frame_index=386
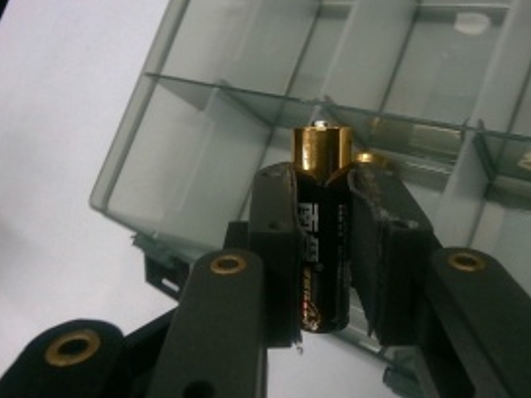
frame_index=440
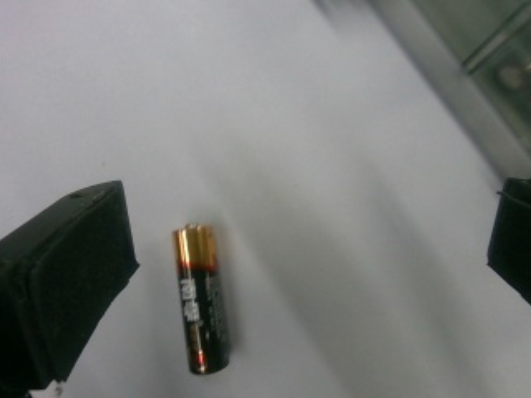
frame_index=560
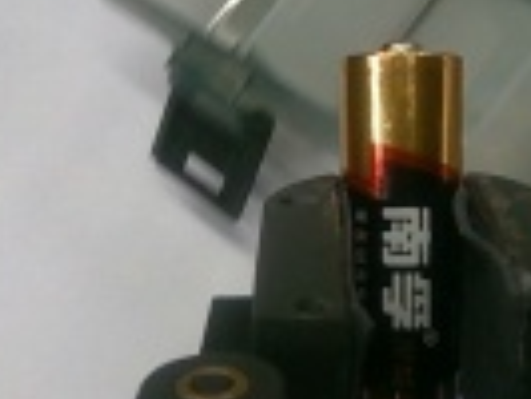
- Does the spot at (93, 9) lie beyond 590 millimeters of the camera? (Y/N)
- N
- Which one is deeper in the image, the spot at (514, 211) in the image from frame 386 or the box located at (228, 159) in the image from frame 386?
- The box located at (228, 159) in the image from frame 386
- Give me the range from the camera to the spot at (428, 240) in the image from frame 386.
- 72 millimeters
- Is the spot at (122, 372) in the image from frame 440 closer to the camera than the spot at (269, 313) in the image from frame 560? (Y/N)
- N
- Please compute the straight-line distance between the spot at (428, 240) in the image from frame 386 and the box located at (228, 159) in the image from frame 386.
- 118 millimeters
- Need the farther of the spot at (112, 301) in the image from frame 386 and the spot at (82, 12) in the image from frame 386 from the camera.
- The spot at (82, 12) in the image from frame 386
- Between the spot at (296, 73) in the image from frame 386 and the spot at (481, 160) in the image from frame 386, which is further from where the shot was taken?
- The spot at (296, 73) in the image from frame 386
